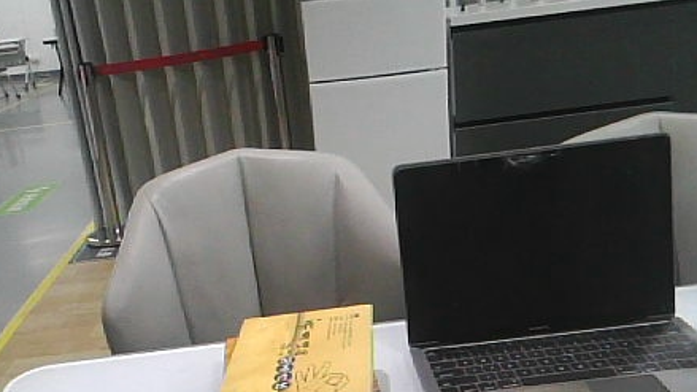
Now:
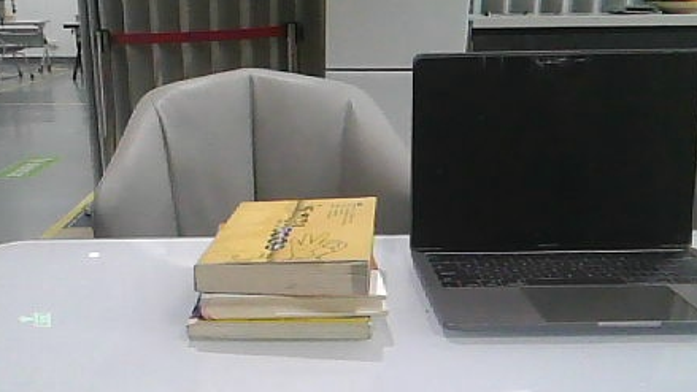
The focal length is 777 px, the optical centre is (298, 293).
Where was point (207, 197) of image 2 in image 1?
[210, 285]
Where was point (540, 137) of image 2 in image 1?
[521, 230]
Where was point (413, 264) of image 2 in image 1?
[413, 363]
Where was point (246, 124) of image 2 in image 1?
[240, 205]
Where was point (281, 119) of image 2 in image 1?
[273, 198]
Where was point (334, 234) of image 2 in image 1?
[335, 363]
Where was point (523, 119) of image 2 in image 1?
[502, 216]
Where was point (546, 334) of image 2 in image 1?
out of view
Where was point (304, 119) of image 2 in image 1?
[294, 196]
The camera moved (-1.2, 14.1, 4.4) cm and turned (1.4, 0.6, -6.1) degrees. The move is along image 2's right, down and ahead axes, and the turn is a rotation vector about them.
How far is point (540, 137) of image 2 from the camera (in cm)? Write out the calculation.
Match in image 1: (521, 230)
Lens distortion: small
With the camera's turn undone = (521, 230) rotated by (-1.4, -0.6, 6.1) degrees = (516, 273)
Disparity in y = 273 − 137 = 136 px
Pixels from centre = 273 − 293 = -20 px
Depth = (focal length × move down − pixels from centre × move ahead) / disparity = (777 × 14.1 − (-20) × 4.4) / 136 = (10955.7 − (-88)) / 136 = 11043.7 / 136 = 81.2 cm
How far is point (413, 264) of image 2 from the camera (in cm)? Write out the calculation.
Match in image 1: (413, 363)
Lens distortion: small
With the camera's turn undone = (413, 363) rotated by (-1.4, -0.6, 6.1) degrees = (396, 393)
Disparity in y = 393 − 264 = 129 px
Pixels from centre = 393 − 293 = 100 px
Depth = (focal length × move down − pixels from centre × move ahead) / disparity = (777 × 14.1 − 100 × 4.4) / 129 = (10955.7 − 440) / 129 = 10515.7 / 129 = 81.5 cm
